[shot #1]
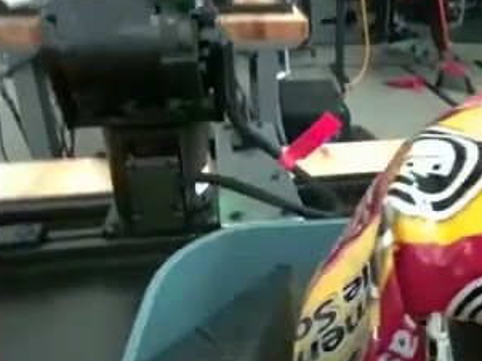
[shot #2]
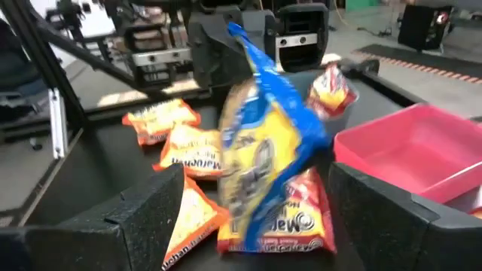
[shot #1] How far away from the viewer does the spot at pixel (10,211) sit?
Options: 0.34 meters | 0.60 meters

0.34 meters

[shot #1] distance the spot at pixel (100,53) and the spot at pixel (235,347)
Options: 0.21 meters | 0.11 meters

0.21 meters

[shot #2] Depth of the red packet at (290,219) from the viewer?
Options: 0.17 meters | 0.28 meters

0.28 meters

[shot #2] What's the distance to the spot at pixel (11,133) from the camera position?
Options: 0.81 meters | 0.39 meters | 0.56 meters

0.56 meters

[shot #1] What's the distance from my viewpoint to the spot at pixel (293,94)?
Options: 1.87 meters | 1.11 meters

1.87 meters

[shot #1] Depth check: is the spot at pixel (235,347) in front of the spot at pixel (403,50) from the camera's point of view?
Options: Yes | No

Yes

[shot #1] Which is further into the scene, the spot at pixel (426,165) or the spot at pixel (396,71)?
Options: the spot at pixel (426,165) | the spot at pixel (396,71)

the spot at pixel (396,71)

